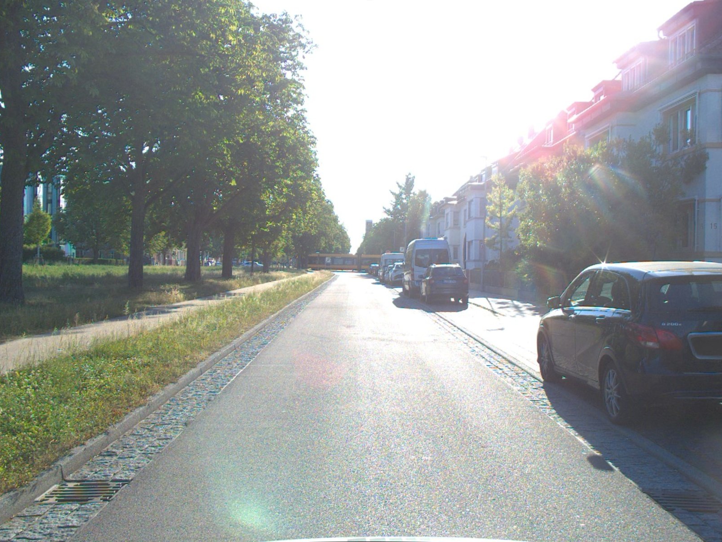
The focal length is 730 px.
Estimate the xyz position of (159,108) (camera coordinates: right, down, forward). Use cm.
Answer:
(-567, -437, 2057)

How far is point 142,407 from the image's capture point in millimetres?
7521

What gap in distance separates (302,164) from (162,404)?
30794 mm

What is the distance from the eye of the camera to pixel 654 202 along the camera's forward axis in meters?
20.7

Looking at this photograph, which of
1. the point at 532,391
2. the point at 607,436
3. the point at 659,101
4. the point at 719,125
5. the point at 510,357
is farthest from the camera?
the point at 659,101

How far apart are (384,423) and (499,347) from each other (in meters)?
7.46

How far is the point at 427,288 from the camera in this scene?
95.1 ft

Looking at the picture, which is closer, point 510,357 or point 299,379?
point 299,379

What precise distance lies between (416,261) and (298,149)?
948 cm

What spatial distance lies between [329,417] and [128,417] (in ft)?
6.37

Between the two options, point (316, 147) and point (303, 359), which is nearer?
point (303, 359)

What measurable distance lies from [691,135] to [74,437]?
66.7 feet

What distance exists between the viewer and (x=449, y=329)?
18071 millimetres

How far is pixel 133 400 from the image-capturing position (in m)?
7.54

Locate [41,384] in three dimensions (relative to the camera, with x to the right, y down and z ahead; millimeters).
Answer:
(-3336, 1121, 7631)

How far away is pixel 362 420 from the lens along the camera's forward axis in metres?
7.06

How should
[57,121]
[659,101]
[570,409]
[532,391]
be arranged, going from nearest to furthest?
[570,409] → [532,391] → [57,121] → [659,101]

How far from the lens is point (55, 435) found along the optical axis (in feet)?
19.4

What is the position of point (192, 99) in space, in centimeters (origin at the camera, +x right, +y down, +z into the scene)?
(-440, -428, 1907)

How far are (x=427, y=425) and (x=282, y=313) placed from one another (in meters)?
15.7

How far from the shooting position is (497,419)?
24.3 feet

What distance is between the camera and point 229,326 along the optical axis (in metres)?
15.9

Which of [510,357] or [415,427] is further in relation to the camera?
[510,357]
